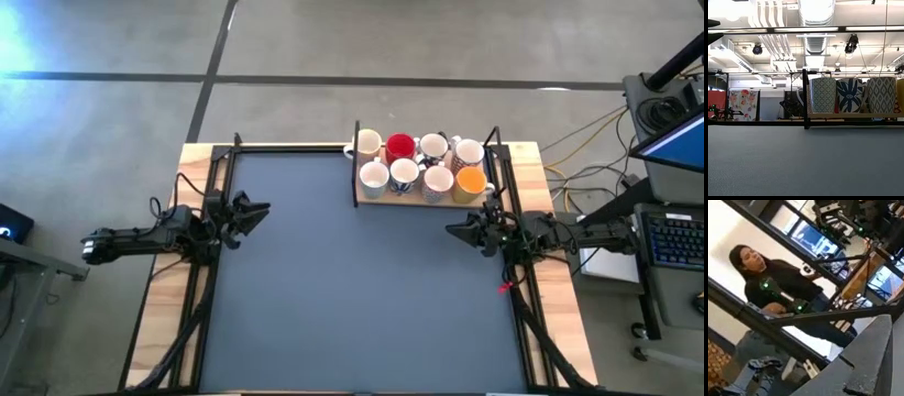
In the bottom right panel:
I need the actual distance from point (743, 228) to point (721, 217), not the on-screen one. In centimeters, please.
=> The 3D distance between point (743, 228) and point (721, 217) comes to 28 cm.
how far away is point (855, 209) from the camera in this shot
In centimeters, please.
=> In this image, the depth of point (855, 209) is roughly 58 cm.
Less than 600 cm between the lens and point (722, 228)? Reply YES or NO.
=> YES
